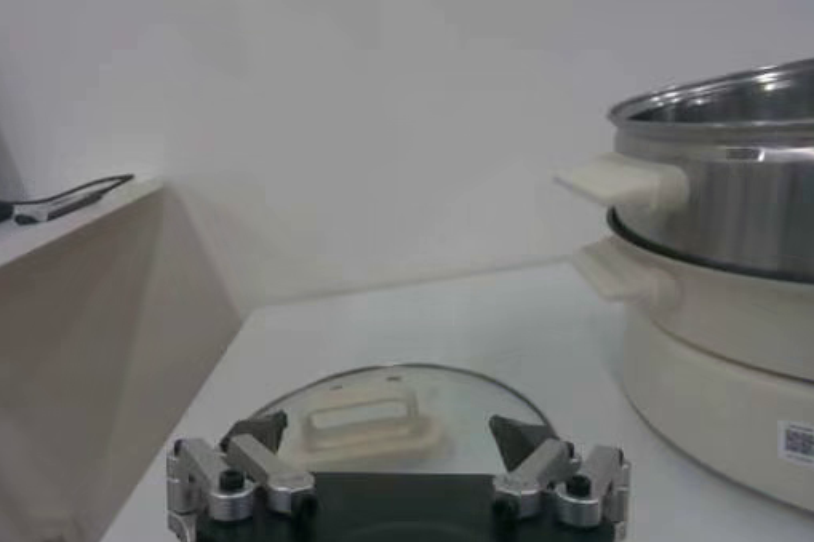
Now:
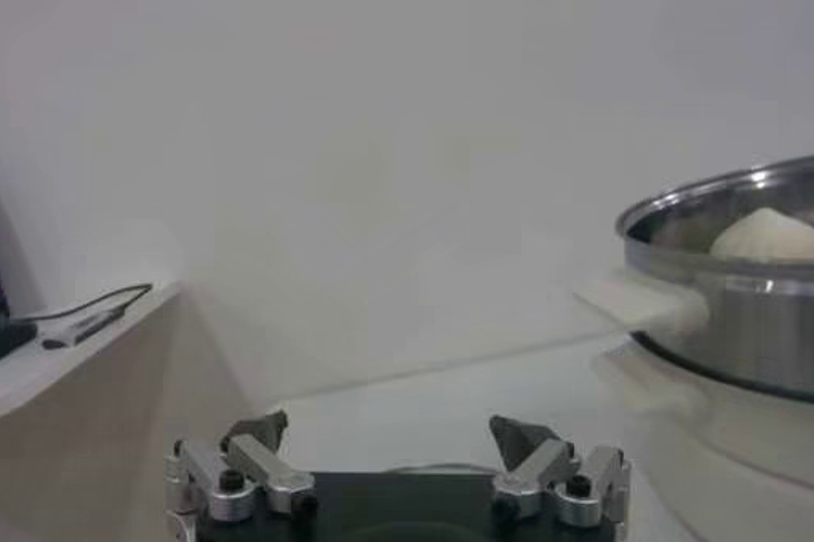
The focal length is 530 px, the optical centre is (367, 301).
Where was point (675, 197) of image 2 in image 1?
[676, 95]
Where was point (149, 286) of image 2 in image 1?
[130, 177]
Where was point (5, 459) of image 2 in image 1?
out of view
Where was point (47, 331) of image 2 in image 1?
[22, 210]
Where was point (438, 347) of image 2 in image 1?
[425, 259]
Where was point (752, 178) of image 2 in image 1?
[760, 79]
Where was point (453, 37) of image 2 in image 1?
out of view
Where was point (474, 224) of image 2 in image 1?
[470, 131]
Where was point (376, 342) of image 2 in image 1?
[363, 251]
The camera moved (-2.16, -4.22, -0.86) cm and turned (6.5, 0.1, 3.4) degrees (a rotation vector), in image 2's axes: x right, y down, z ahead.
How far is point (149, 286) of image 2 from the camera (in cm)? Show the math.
Same point in image 1: (130, 177)
Lens distortion: small
Without the rotation = (130, 177) rotated by (-6.5, -0.1, -3.4) degrees = (128, 253)
Shift in y = 253 - 286 = -33 px
Pixels from centre = 253 - 301 = -48 px
Depth = (focal length · move down - pixels from centre · move ahead) / shift = (530 · (-4.22) - (-48) · (-0.86)) / (-33) = (-2236.6 - 41.28) / (-33) = -2277.88 / (-33) = 69.0 cm
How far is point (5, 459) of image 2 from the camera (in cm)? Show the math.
Same point in image 1: out of view, so can't triangulate
Estimated depth ≈ 83.7 cm
